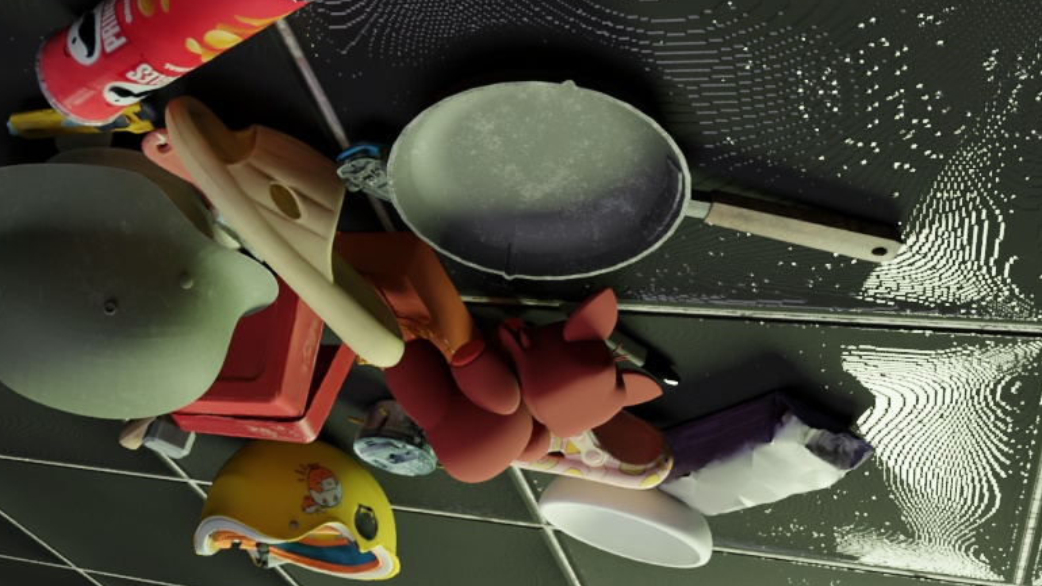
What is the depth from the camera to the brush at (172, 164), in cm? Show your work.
Edges: (160, 128), (257, 260)
Physical span parallel to the image plane ≈ 12.8 cm
Span in the image = √((257 − 160)² + (260 − 128)²) = 164 px
Focal length ≈ 1240 px
Distance = focal length × physical span ÷ span in the image = 1240 × 12.8 ÷ 164 = 96.8 cm
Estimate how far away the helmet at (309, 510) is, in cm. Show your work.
Edges: (194, 533), (400, 564)
Physical span parallel to the image plane ≈ 23.9 cm
Span in the image = √((400 − 194)² + (564 − 533)²) = 208 px
Distance = focal length × physical span ÷ span in the image = 1240 × 23.9 ÷ 208 = 142.5 cm
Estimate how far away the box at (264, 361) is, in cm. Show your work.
Edges: (285, 282), (179, 429)
Physical span parallel to the image plane ≈ 16.5 cm
Span in the image = √((285 − 179)² + (429 − 282)²) = 181 px
Distance = focal length × physical span ÷ span in the image = 1240 × 16.5 ÷ 181 = 113.0 cm
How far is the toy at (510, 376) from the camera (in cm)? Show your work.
Edges: (389, 388), (663, 388)
Physical span parallel to the image plane ≈ 22.6 cm
Span in the image = 663 − 389 = 274 px
Distance = focal length × physical span ÷ span in the image = 1240 × 22.6 ÷ 274 = 102.3 cm
